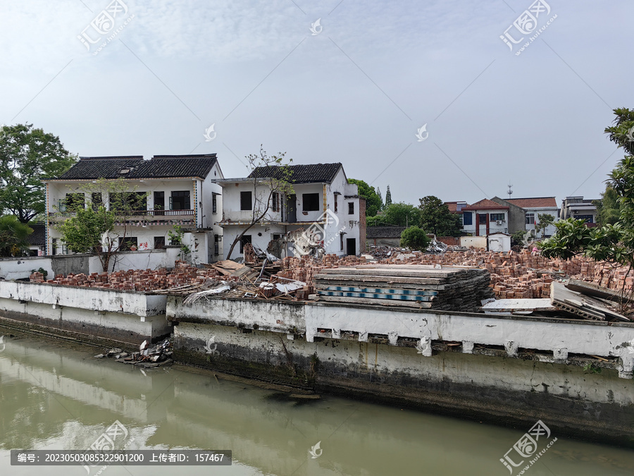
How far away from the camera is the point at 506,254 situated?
21.4m

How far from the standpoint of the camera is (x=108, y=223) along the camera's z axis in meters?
19.2

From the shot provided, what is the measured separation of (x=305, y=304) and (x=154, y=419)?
4077 millimetres

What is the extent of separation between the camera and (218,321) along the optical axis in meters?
10.5

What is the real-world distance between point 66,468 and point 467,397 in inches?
285

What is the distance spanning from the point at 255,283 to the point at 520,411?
7.70 m

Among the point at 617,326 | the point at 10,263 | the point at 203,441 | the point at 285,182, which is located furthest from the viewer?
the point at 285,182

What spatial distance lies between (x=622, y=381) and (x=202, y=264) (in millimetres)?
17960

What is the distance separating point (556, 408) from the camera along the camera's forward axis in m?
7.05

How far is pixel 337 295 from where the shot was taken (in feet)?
30.2

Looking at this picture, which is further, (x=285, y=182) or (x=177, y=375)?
(x=285, y=182)

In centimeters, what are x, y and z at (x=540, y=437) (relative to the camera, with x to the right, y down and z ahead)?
(386, 344, 699)

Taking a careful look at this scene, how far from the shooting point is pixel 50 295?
14602 mm

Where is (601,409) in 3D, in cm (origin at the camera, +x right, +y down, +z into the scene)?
(473, 285, 674)

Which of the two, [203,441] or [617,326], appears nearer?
[617,326]

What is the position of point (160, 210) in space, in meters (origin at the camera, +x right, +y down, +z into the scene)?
(-9.42, -1.66, 24.45)

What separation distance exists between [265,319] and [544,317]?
19.3 ft

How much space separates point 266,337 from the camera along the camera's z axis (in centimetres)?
999

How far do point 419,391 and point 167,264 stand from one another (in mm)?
16183

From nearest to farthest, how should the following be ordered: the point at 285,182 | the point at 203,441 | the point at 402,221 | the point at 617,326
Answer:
1. the point at 617,326
2. the point at 203,441
3. the point at 285,182
4. the point at 402,221

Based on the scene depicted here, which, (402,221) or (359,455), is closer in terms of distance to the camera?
(359,455)

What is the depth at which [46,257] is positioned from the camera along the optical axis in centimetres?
1834

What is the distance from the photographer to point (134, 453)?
7.30 metres
